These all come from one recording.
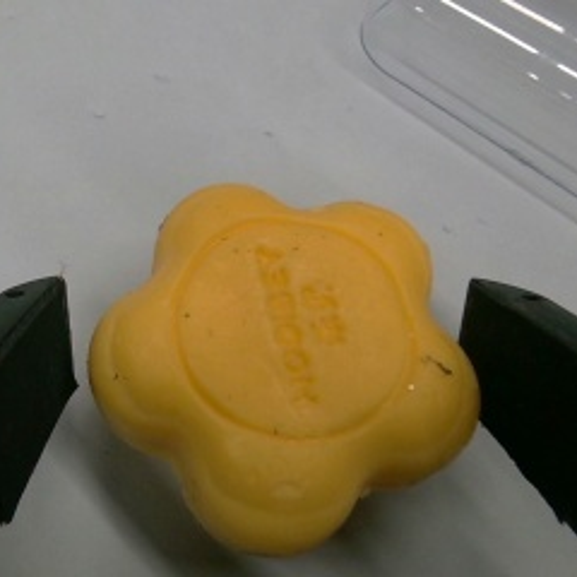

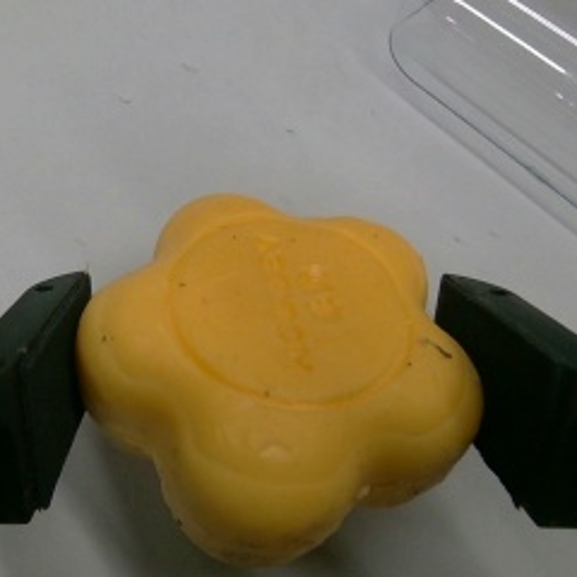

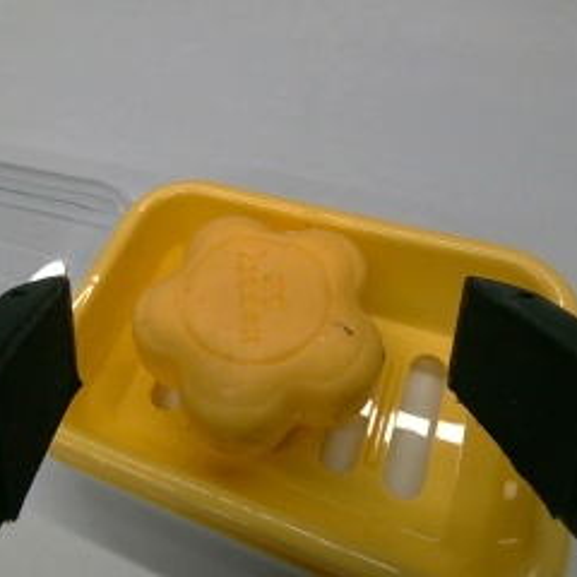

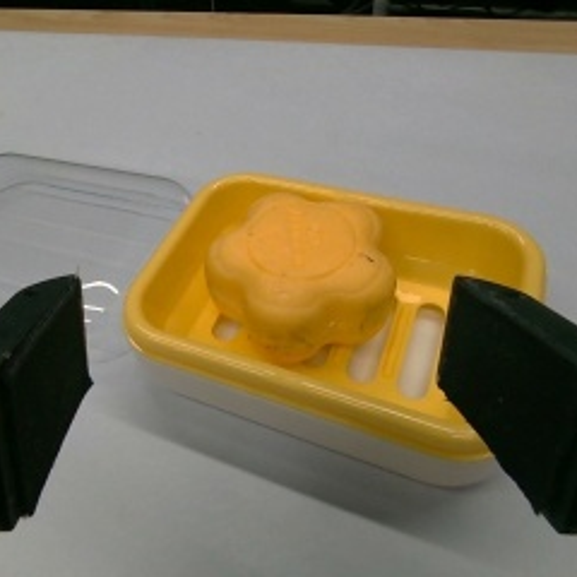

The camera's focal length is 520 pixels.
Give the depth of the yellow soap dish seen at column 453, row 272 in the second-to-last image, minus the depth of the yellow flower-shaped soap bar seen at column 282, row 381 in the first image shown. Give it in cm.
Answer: 6.7 cm
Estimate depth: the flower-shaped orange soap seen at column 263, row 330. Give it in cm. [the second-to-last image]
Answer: 12.5 cm
